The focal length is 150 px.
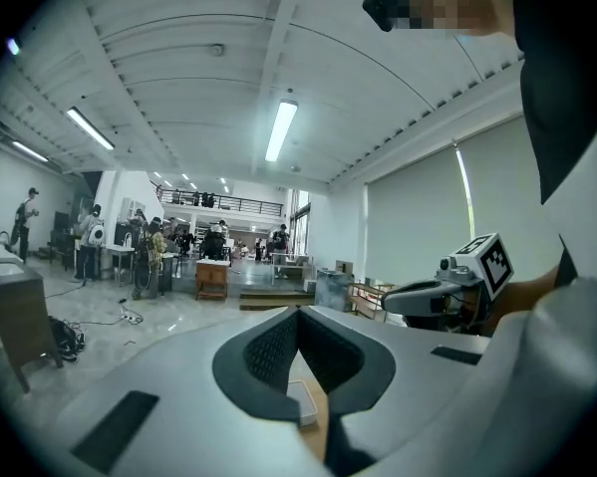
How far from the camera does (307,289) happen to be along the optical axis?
3.427 m

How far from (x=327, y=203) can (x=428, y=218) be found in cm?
264.9

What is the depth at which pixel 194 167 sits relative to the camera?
2.805m

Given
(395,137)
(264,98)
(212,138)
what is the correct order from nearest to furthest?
(264,98) < (395,137) < (212,138)

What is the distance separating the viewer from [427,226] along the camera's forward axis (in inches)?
65.08

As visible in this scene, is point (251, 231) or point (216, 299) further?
point (251, 231)

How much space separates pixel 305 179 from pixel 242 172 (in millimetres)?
1534

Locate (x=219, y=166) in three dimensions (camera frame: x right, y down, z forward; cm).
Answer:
(-177.6, -161.7, 296.2)

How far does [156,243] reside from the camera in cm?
201.4

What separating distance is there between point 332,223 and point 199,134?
3385 mm

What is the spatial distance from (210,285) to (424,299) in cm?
349.5

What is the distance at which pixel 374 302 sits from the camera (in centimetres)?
216.8

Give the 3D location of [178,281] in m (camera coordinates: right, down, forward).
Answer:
(-2.618, 0.961, 2.731)

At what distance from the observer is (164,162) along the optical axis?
2.457 m

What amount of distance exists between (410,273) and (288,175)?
3188 millimetres

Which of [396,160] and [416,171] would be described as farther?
[396,160]

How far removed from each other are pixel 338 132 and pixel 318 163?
984mm

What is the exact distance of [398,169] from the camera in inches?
81.81

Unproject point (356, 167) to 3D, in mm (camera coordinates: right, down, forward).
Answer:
(1172, -1427, 2760)

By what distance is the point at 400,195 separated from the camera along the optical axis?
208.2 centimetres

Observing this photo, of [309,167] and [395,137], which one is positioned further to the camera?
[309,167]

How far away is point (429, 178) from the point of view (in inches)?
62.74

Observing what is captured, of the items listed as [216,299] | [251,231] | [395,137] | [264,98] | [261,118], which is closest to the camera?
[264,98]
